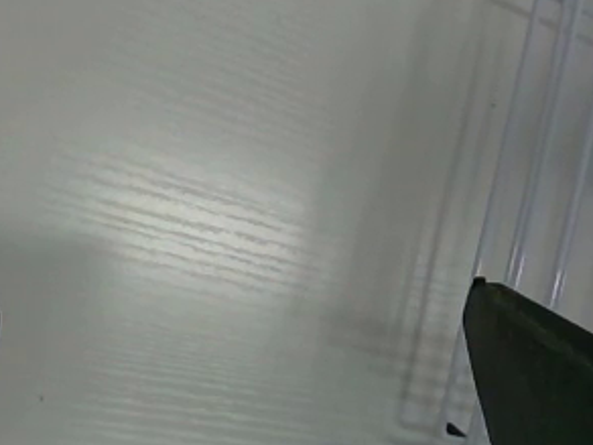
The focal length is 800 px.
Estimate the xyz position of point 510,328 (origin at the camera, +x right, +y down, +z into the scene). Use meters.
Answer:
(0.034, 0.017, 0.128)

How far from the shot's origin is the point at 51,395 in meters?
0.278

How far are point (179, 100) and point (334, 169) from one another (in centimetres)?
6.9

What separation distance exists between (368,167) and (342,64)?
4.4cm

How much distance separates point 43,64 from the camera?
0.900ft

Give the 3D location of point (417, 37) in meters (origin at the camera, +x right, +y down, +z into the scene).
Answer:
(0.051, -0.079, 0.338)

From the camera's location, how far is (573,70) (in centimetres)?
37.5

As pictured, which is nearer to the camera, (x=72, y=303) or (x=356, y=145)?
(x=72, y=303)

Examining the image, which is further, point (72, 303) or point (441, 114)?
point (441, 114)

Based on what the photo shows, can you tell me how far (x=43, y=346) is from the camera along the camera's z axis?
0.906 feet

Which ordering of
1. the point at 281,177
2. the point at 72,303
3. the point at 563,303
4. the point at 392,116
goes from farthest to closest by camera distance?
the point at 563,303, the point at 392,116, the point at 281,177, the point at 72,303

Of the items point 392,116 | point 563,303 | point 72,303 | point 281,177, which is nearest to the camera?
point 72,303

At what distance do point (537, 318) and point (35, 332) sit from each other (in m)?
0.201

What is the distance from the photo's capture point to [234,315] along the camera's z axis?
1.002 feet

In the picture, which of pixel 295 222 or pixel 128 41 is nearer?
pixel 128 41

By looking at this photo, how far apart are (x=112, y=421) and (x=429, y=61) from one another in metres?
0.195

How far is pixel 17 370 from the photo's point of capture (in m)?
0.273

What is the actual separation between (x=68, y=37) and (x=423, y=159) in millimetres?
154

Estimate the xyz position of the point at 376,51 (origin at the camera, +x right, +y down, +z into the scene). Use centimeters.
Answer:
(3.3, -7.1, 33.0)

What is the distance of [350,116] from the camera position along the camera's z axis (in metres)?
0.326

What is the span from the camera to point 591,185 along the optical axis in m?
0.379

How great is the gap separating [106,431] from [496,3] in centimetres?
24.4

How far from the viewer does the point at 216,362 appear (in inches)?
11.91
